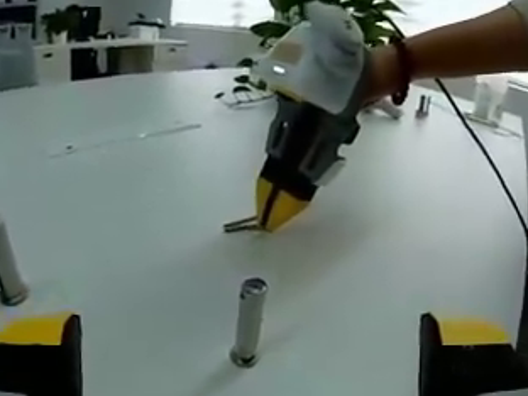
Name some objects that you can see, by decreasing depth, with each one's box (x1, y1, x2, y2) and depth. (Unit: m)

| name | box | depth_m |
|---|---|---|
| green potted plant | [129, 12, 166, 41] | 3.533 |
| white desk | [34, 37, 188, 85] | 3.379 |
| green potted plant | [41, 5, 80, 44] | 2.833 |

